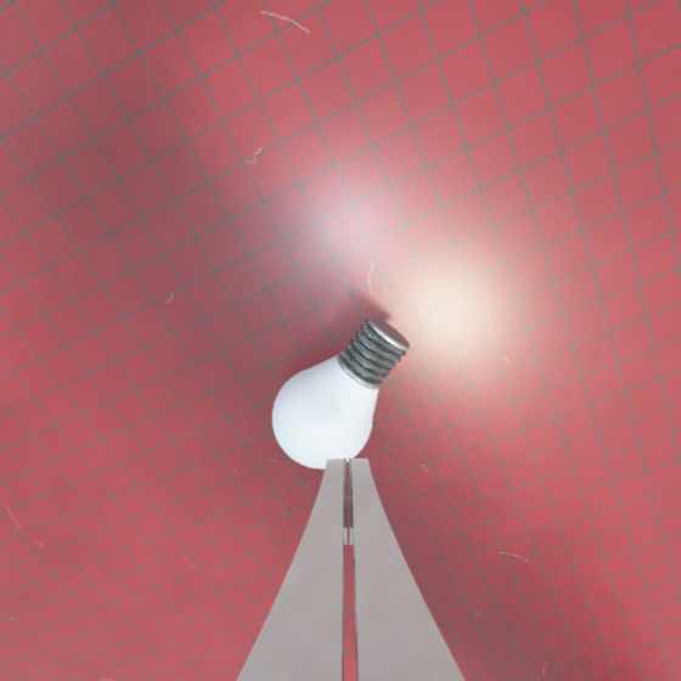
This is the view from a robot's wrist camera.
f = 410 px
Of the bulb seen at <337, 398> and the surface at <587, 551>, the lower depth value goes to the bulb seen at <337, 398>.
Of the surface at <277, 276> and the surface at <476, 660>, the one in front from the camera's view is the surface at <277, 276>.
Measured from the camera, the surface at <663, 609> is 29 centimetres away.
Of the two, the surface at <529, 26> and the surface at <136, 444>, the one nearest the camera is the surface at <529, 26>.
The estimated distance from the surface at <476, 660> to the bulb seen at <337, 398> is 27 centimetres.
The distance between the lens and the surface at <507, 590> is 28 centimetres.
